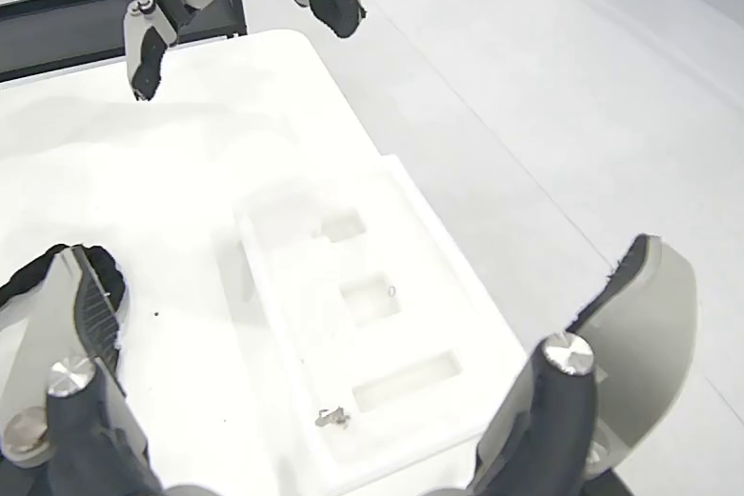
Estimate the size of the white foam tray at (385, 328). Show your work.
Real size: about 29.2 cm
Opposite edges: (346, 177), (428, 456)
Size in pixels = sqrt((428 - 346)^2 + (456 - 177)^2) = 291 px
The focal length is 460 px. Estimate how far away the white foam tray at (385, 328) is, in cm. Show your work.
Distance from the camera = focal length * real size / size in pixels = 460 * 29.2 / 291 = 46.2 cm
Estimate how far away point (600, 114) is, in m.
1.552
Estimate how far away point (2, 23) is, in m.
1.223
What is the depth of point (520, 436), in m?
0.071
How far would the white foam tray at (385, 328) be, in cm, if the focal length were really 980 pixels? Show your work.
Distance from the camera = focal length * real size / size in pixels = 980 * 29.2 / 291 = 98.3 cm
